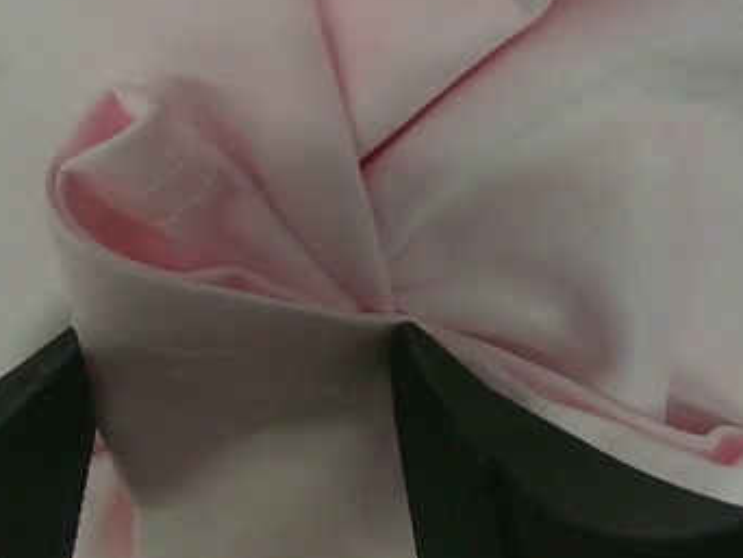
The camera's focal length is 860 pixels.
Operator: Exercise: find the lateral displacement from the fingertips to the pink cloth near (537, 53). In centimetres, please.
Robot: Close to 4.6 centimetres to the right.
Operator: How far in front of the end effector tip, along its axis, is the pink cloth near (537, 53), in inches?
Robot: Estimated 0.8 inches.
